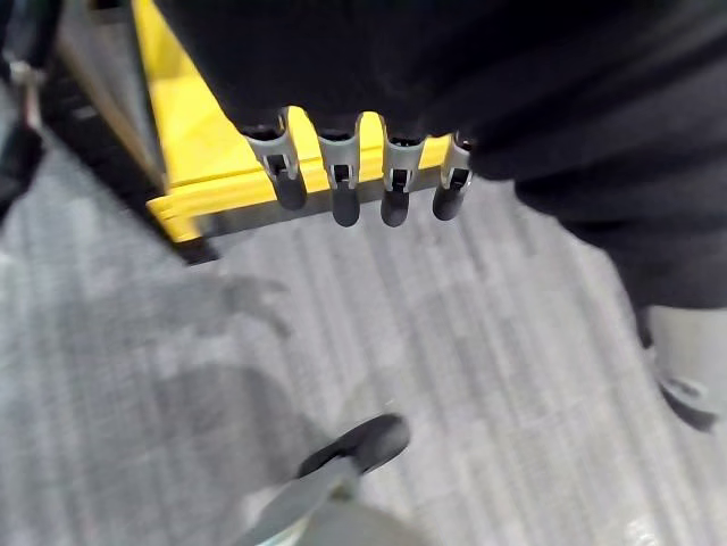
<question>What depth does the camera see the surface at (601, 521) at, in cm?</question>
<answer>The camera is 58.8 centimeters from the surface at (601, 521).</answer>
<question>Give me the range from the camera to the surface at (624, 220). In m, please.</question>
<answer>Depth: 0.082 meters.</answer>
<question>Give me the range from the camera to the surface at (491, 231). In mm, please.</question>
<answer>667 millimeters from the camera.</answer>
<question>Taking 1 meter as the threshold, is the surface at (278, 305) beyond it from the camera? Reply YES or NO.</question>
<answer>NO.</answer>
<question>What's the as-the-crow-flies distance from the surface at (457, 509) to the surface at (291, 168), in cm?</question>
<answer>Just about 59.9 centimeters.</answer>
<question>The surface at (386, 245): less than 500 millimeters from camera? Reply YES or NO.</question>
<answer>NO.</answer>
